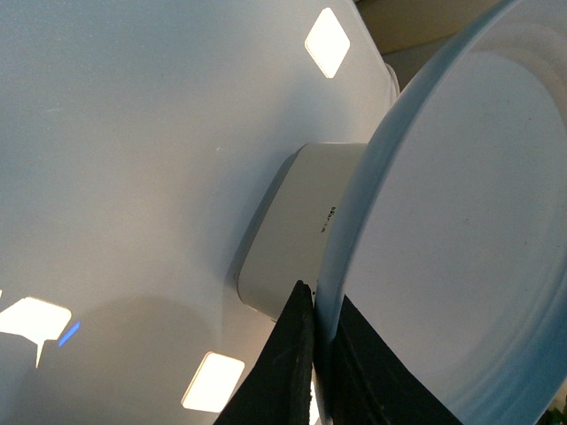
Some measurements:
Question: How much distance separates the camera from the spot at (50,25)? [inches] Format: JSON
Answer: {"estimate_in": 12}

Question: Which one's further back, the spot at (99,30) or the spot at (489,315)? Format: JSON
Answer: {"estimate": "spot at (99,30)"}

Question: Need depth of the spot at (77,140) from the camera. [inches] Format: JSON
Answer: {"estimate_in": 13}

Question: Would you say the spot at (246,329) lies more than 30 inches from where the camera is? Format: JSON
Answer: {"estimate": false}

